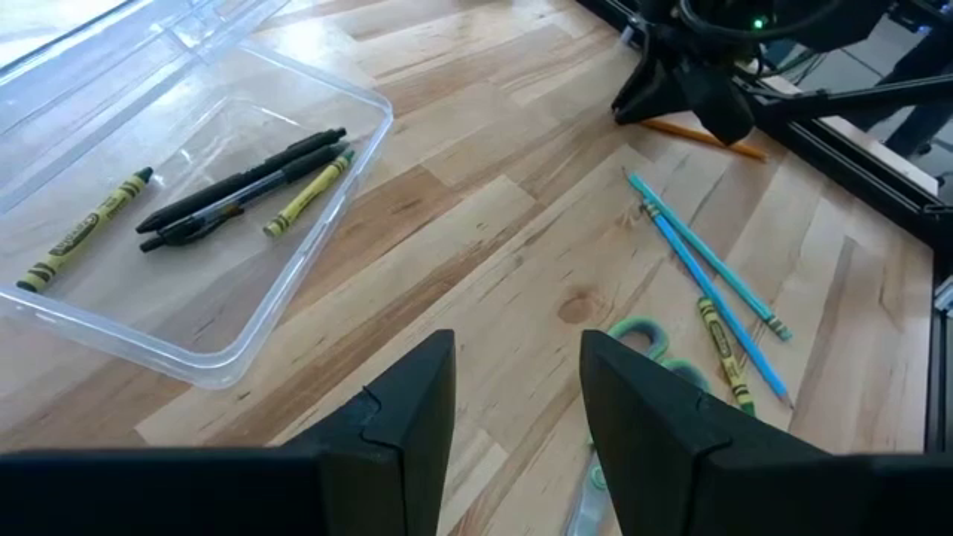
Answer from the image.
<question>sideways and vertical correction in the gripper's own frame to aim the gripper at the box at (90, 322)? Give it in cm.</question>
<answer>left 19.5; down 4.4</answer>
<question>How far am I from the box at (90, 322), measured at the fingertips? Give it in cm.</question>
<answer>22.6</answer>
